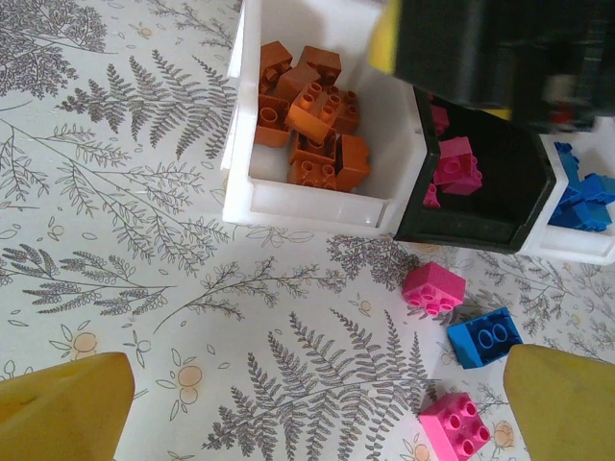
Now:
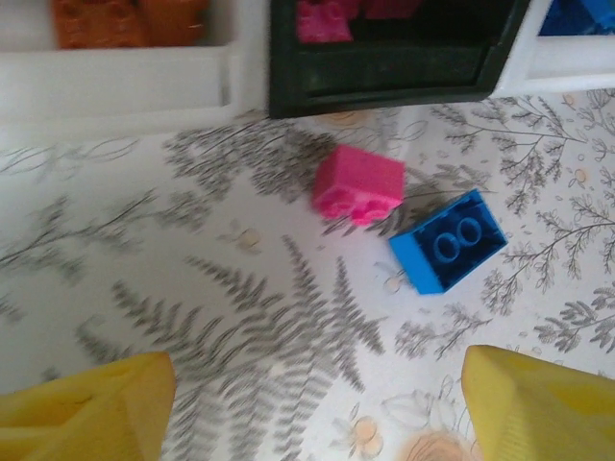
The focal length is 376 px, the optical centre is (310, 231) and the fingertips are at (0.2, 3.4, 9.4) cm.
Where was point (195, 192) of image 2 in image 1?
[339, 271]
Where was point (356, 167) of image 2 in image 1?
[439, 276]
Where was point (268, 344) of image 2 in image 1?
[369, 374]
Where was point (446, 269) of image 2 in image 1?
[484, 352]
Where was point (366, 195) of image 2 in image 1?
[442, 294]
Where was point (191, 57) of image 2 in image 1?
[369, 201]
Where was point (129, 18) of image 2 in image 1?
[332, 174]
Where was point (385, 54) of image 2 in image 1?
[462, 218]
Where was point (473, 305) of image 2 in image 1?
[497, 389]
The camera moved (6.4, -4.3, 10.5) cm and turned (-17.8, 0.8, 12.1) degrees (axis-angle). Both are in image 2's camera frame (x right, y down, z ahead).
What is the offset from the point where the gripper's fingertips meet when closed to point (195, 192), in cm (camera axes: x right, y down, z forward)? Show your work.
Match in image 1: (339, 271)
Lens distortion: small
Corrected for the turn = (339, 271) rotated by (17.8, -0.8, -12.1) degrees = (330, 147)
Parallax in x = 330 − 195 = 135 px
Pixels from centre = 330 − 310 = 20 px
Depth = (focal length × move right − pixels from centre × move ahead) ÷ parallax = (376 × 6.4 − 20 × 10.5) ÷ 135 = (2406.4 − 210) ÷ 135 = 2196.4 ÷ 135 = 16.3 cm
Right of the camera = (x − centre x) × depth ÷ focal length = (195 − 310) × 16.3 ÷ 376 = -5.0 cm
Down from the camera = (y − centre y) × depth ÷ focal length = (192 − 231) × 16.3 ÷ 376 = -1.7 cm
Offset = (right, down, depth) − fingertips = (-5.0, -1.7, 16.3) − (0.2, 3.4, 9.4) = (-5.2, -5.1, 6.9) cm
Would the fingertips close on that exact spot? no
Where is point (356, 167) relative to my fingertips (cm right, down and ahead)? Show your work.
Match in image 1: (439, 276)
Lens distortion: small
Corrected for the turn = (439, 276) rotated by (17.8, -0.8, -12.1) degrees = (430, 131)
Parallax in x = 430 − 356 = 74 px
Pixels from centre = 430 − 310 = 120 px
Depth = (focal length × move right − pixels from centre × move ahead) ÷ parallax = (376 × 6.4 − 120 × 10.5) ÷ 74 = (2406.4 − 1260) ÷ 74 = 1146.4 ÷ 74 = 15.5 cm
Right of the camera = (x − centre x) × depth ÷ focal length = (356 − 310) × 15.5 ÷ 376 = 1.9 cm
Down from the camera = (y − centre y) × depth ÷ focal length = (167 − 231) × 15.5 ÷ 376 = -2.6 cm
Offset = (right, down, depth) − fingertips = (1.9, -2.6, 15.5) − (0.2, 3.4, 9.4) = (1.7, -6.0, 6.1) cm
Would the fingertips close on that exact spot? no
